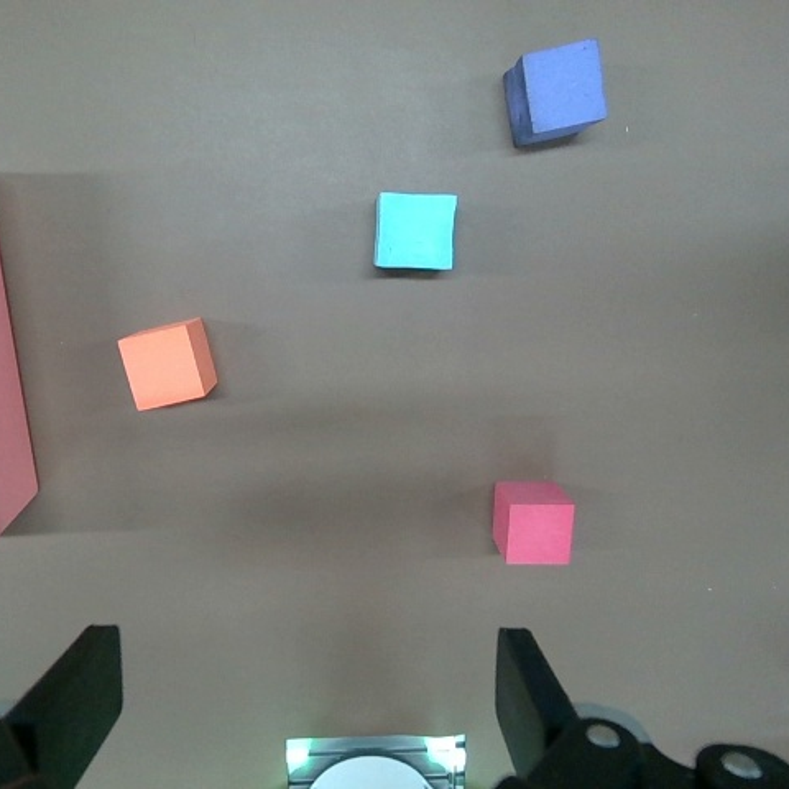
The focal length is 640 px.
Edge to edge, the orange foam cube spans 7.0 cm.
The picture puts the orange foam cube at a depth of 53.5 cm.
